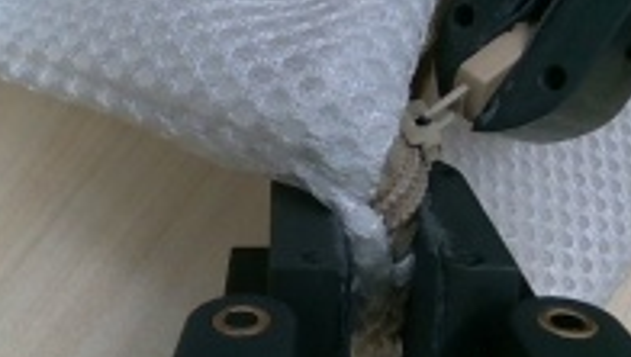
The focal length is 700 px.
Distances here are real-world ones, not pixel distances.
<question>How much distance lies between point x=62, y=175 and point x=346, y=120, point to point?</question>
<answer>8.4 centimetres</answer>
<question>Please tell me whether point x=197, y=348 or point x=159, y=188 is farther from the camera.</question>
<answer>point x=159, y=188</answer>
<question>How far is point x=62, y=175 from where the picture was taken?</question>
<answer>14.4 centimetres</answer>
